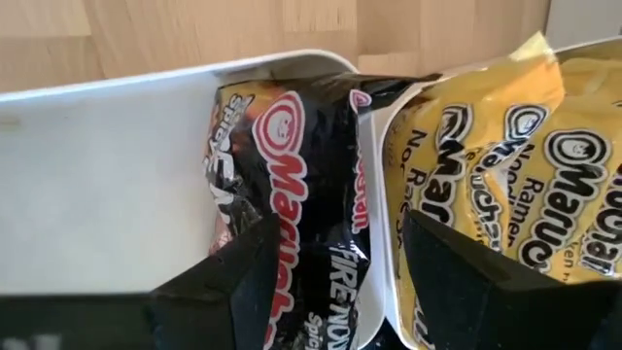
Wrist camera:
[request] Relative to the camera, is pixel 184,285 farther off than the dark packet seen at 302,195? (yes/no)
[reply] No
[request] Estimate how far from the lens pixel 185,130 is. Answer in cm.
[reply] Depth: 17.2 centimeters.
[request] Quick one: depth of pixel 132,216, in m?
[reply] Roughly 0.175 meters from the viewpoint.
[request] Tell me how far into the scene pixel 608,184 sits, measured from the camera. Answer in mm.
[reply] 145 millimeters or so.
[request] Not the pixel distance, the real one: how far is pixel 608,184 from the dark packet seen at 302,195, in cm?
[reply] It comes to 14.8 centimeters.
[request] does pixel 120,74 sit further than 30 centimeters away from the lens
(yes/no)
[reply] No
